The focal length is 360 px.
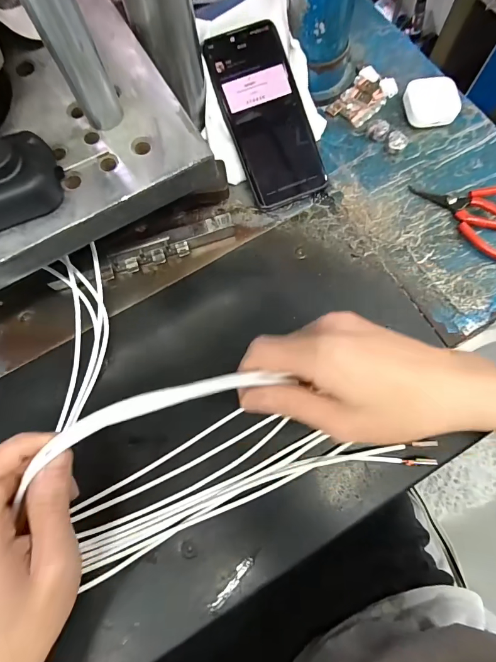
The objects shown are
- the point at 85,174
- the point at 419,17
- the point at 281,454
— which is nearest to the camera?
the point at 85,174

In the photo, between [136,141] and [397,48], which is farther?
[397,48]

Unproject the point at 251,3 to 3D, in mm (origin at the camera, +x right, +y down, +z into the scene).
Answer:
(3, -307, 334)

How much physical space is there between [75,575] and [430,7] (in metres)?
1.571

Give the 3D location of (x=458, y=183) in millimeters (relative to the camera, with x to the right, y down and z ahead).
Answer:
(208, -146, 352)

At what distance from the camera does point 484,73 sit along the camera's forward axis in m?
1.142

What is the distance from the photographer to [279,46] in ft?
1.115

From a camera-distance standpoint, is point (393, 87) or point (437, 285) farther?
point (393, 87)

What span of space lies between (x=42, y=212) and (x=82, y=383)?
0.149 meters

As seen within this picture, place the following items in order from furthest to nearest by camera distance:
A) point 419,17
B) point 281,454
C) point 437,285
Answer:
point 419,17
point 437,285
point 281,454

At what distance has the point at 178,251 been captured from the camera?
1.102 feet

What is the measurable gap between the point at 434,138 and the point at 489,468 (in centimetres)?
98.3

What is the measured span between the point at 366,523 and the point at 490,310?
310 mm

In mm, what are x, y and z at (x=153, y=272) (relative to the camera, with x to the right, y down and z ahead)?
(-90, -56, 338)

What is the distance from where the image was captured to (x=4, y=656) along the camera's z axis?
0.610 feet

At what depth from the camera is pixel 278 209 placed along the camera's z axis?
35.1 cm

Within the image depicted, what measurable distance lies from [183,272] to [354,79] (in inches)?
11.03

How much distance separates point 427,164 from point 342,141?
8.9cm

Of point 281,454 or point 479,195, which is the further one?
point 479,195

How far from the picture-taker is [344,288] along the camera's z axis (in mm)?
330

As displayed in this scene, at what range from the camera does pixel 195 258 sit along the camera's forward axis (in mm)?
346

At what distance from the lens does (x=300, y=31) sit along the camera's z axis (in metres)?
0.328

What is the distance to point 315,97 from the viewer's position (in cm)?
37.2
